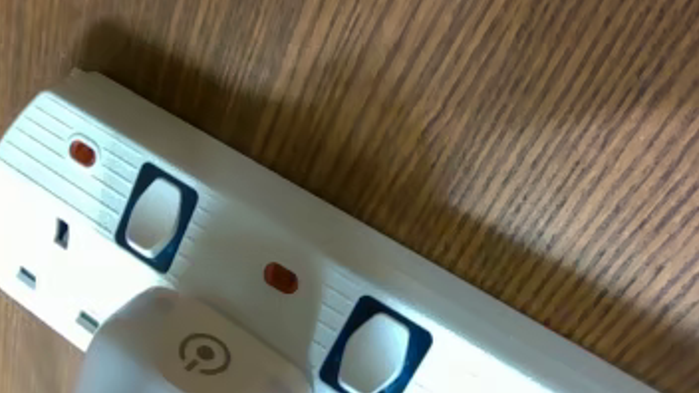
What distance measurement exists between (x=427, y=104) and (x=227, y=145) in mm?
49

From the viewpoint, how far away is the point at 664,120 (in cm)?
11.0

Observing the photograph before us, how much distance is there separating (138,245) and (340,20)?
0.064 metres

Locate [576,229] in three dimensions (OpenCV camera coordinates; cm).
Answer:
(4.0, 0.6, 12.3)

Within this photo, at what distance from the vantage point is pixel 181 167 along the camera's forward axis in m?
0.134

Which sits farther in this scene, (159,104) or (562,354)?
(159,104)

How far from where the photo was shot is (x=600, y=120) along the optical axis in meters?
0.114

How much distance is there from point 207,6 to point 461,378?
0.091 m

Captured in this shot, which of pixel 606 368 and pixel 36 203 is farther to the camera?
pixel 36 203

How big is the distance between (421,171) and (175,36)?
0.206ft

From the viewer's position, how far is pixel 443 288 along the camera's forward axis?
13.0 cm

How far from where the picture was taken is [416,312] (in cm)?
12.3

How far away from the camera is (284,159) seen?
5.65 inches

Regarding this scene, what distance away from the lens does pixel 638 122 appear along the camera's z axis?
0.365 ft

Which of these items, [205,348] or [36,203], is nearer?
[205,348]

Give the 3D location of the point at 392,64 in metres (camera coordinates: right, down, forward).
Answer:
(0.008, -0.025, 0.125)

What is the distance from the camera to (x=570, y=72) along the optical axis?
0.113 metres

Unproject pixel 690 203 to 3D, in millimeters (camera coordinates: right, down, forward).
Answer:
(54, 1, 113)

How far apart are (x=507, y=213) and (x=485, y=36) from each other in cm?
3.3

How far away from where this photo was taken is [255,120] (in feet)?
0.468

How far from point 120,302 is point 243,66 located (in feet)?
0.208
